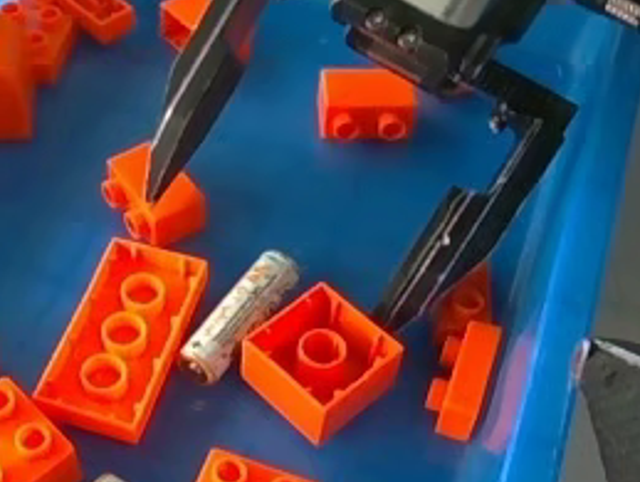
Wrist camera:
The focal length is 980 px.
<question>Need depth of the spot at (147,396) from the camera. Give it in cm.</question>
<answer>about 24.9 cm</answer>
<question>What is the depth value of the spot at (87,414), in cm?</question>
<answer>about 24.5 cm</answer>
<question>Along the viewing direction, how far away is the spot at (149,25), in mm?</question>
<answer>about 365 mm</answer>
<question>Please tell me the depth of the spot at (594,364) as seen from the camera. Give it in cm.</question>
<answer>about 10.2 cm</answer>
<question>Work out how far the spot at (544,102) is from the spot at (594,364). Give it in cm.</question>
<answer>about 17.0 cm</answer>
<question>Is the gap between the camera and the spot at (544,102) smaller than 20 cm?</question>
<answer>no</answer>
